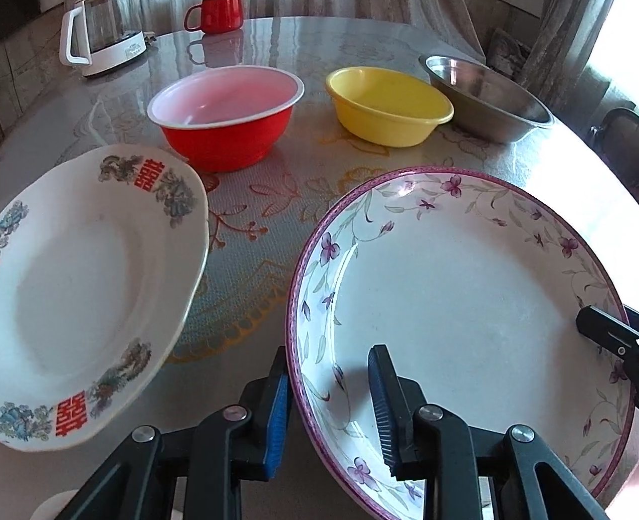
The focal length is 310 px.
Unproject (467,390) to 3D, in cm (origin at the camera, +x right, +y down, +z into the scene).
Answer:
(7.4, 6.5, 13.1)

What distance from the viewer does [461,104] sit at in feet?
0.833

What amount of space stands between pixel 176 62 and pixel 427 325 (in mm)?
495

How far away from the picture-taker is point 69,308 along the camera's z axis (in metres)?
0.136

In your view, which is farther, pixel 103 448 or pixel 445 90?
pixel 445 90

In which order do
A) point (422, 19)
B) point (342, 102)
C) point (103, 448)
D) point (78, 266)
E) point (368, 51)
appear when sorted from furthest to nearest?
point (422, 19) → point (368, 51) → point (342, 102) → point (78, 266) → point (103, 448)

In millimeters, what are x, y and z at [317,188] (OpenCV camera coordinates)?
(-2, -50, 212)

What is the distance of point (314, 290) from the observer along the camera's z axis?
0.135m

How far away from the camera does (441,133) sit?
28.0cm

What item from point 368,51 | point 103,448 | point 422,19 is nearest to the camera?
point 103,448

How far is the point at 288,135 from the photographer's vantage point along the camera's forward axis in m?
0.250

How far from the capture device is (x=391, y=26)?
600 mm

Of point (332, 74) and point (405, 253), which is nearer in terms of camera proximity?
point (405, 253)

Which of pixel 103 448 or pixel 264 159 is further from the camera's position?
pixel 264 159

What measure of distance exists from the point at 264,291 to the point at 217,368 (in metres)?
0.048

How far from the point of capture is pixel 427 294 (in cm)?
15.8

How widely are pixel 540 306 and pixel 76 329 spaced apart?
279mm

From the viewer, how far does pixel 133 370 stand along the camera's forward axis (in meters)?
0.099

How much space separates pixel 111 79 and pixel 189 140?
387mm

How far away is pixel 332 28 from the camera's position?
0.519 m

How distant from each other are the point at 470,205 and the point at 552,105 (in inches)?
95.68

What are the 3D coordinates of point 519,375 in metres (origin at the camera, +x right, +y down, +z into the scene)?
(0.110, 0.063, 0.135)

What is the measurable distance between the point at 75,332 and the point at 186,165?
0.117 meters
